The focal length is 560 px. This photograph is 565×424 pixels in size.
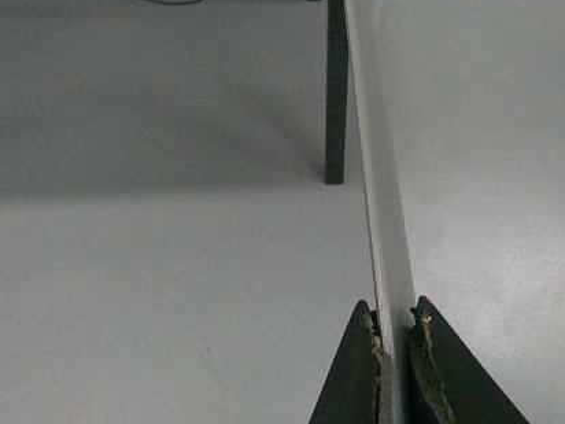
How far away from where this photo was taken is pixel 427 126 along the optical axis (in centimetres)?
12.9

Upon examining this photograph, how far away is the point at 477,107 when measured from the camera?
12.8cm

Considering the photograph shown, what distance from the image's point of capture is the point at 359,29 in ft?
0.404

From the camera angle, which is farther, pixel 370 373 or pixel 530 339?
pixel 530 339

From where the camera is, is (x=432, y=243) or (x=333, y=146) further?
(x=333, y=146)

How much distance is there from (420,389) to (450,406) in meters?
0.010

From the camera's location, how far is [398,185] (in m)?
0.107

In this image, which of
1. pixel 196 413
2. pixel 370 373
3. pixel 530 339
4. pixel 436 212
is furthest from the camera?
pixel 196 413

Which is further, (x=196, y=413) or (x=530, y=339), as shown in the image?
(x=196, y=413)

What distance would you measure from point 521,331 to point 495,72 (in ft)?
0.210

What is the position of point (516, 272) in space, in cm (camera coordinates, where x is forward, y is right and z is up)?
(10.9, 4.7, -1.2)

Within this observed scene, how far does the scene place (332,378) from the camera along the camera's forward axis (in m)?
0.077

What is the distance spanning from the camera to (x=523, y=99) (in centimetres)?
12.5

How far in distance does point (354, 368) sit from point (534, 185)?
6.8cm

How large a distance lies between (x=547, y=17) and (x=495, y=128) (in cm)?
3.7

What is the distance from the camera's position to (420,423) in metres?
0.084

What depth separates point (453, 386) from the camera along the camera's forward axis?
73 mm

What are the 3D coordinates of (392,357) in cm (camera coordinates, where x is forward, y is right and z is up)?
(8.7, 1.7, -2.3)

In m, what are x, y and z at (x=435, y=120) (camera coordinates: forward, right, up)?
(0.130, 0.037, 0.022)

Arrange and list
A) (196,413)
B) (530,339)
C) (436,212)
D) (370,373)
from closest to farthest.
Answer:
(370,373) → (530,339) → (436,212) → (196,413)

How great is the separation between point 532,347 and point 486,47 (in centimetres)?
7.4

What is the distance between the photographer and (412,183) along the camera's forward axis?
0.124 m

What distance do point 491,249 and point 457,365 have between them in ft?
0.138
